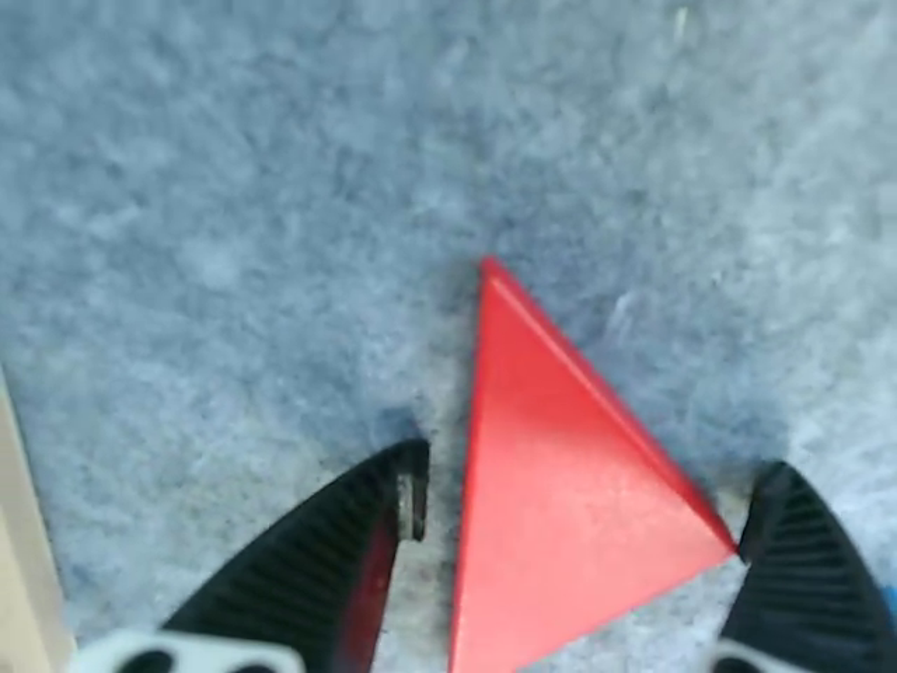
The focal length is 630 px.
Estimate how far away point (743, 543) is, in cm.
10.7
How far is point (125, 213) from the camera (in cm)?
9.8
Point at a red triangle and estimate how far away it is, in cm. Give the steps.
Position in the image: (583, 525)
Edge pixels: (468, 465), (692, 485)
Size in pixels = sqrt((692 - 468)^2 + (485 - 465)^2) = 225 px
True size ≈ 3.9 cm
Depth = focal length * true size / size in pixels = 630 * 3.9 / 225 = 10.9 cm
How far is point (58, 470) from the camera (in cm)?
12.1
